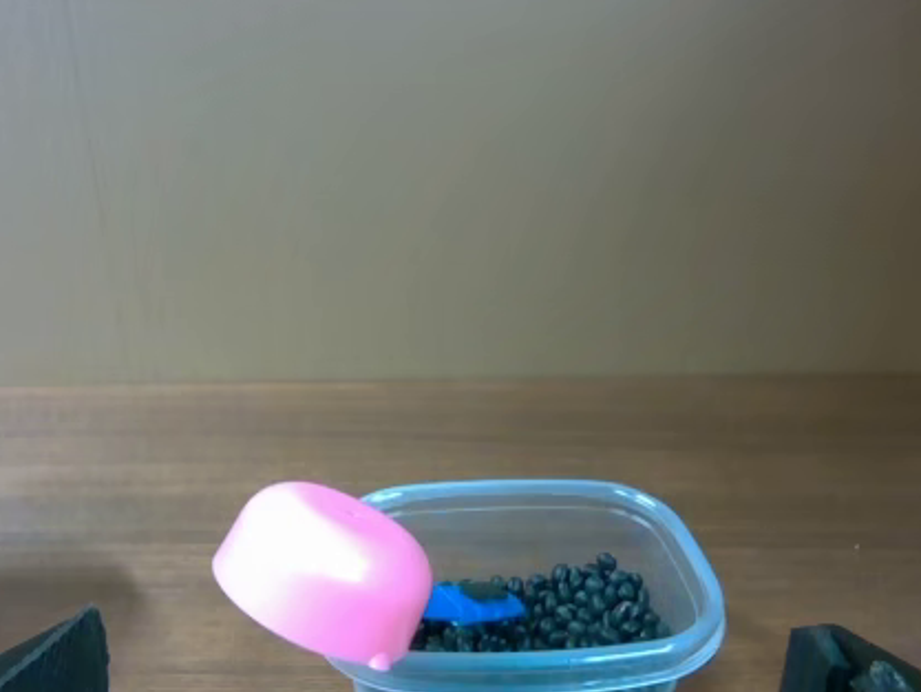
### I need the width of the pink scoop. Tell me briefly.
Edge to edge, the pink scoop spans 0.067 meters.

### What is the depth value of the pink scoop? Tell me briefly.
The pink scoop lies at roughly 0.217 meters from the camera.

